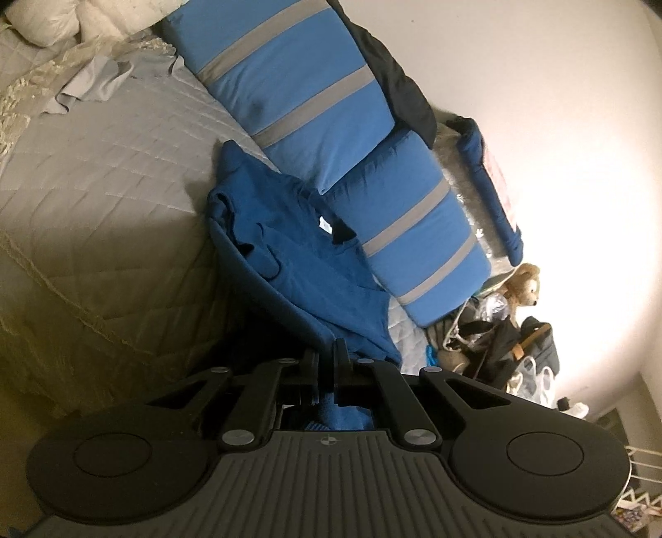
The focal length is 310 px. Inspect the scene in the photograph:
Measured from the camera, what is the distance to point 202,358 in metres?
0.28

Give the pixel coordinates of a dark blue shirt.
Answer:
(298, 265)

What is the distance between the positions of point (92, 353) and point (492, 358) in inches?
42.59

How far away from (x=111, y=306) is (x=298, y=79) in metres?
0.56

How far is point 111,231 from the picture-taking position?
0.25 meters

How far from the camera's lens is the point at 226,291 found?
0.35m

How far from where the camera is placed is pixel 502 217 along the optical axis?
0.88m

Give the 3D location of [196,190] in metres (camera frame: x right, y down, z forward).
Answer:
(-0.185, -0.123, 0.394)

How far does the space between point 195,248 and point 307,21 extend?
528 mm

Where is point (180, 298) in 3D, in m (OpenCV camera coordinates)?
(-0.152, 0.022, 0.290)

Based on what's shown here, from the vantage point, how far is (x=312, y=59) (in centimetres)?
52.6

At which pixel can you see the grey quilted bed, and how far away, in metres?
(104,186), 0.252 metres

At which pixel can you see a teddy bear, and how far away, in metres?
(521, 286), 1.171 metres

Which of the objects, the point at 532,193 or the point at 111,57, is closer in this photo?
the point at 111,57

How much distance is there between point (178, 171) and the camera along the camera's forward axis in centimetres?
37.6

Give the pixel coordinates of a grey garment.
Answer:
(95,79)

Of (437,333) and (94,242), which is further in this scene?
(437,333)

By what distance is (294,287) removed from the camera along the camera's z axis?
41.2 cm

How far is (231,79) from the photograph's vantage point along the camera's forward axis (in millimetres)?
511

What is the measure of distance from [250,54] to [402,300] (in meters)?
0.78
